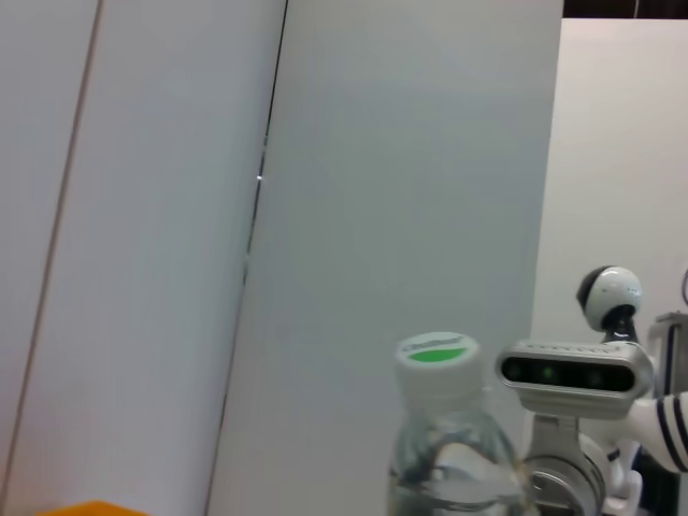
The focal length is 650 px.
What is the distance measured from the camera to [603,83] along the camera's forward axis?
2886mm

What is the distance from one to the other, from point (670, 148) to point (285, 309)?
95.72 inches

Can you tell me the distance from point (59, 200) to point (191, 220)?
8.76 inches

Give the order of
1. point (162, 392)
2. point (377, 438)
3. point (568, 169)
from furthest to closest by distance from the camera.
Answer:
point (568, 169)
point (377, 438)
point (162, 392)

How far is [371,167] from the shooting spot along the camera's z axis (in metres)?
0.909

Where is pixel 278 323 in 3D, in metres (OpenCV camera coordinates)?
(-0.080, 0.087, 0.907)

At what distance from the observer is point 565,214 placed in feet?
9.235

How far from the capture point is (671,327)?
1910mm

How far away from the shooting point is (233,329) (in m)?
0.912

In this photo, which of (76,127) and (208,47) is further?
(208,47)

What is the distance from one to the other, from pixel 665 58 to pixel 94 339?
2.926m

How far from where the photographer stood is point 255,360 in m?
0.906

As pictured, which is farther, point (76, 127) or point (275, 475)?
point (275, 475)

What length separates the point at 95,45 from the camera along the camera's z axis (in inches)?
22.86

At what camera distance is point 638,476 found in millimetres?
1737

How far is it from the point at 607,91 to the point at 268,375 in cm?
251.5

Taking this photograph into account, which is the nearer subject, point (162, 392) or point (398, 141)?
point (162, 392)

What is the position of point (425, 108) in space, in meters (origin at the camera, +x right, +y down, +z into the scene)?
(0.121, -0.210, 0.901)

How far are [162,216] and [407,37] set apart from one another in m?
0.447

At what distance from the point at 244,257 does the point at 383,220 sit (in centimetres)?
20.3

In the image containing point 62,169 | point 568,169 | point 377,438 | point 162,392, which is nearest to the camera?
point 62,169

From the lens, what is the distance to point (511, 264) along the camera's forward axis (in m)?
0.843

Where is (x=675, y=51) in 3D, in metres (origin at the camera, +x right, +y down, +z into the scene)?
(1.457, -0.903, 2.843)
